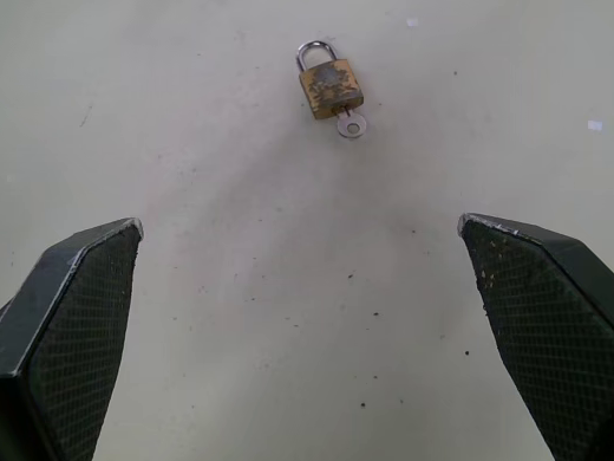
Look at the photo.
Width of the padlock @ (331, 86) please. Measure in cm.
2.2 cm
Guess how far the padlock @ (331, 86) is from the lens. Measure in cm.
20.1 cm
